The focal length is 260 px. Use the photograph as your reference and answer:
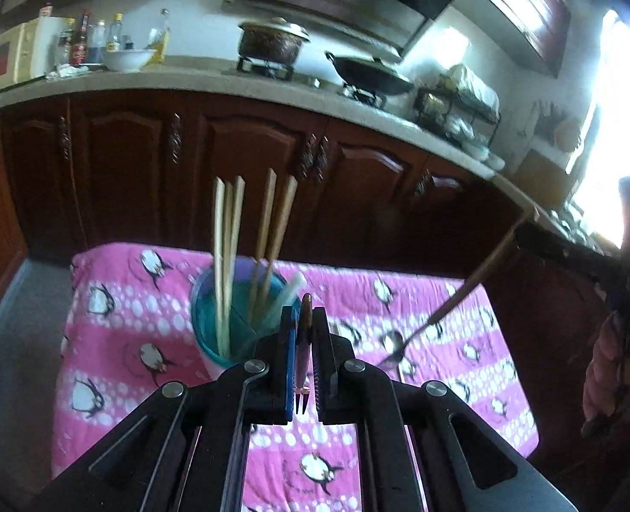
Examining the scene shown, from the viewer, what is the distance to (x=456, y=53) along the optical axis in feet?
3.295

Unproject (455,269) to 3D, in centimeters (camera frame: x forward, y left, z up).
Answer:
(117.8, -69.6, -6.9)

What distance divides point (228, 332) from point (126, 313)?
0.538 feet

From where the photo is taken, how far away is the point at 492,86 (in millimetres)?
1127

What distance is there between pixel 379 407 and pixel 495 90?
191.5 centimetres

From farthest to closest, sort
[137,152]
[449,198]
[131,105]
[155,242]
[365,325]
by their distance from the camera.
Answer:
[449,198]
[155,242]
[137,152]
[131,105]
[365,325]

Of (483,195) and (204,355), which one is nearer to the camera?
(204,355)

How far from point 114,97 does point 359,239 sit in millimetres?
987

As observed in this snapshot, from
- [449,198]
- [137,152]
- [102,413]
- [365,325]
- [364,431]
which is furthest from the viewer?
[449,198]

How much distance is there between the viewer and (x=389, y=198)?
0.930 m

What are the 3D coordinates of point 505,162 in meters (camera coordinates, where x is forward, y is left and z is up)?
(1.281, -1.221, 0.586)

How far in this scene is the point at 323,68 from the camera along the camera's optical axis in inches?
39.96

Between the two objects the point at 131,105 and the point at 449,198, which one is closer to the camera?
the point at 131,105

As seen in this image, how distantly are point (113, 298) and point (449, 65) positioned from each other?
1.720 metres

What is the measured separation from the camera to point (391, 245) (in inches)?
43.18

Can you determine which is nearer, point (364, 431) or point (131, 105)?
point (364, 431)

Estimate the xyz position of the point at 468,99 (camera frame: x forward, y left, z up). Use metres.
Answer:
(1.014, -0.803, 0.792)

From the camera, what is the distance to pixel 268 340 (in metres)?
0.097

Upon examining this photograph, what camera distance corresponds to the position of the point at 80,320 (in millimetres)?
260

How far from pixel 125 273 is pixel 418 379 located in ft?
1.620

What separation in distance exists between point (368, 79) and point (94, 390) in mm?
1108

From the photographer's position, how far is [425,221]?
41.20 inches

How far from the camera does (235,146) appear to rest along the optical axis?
68.8cm
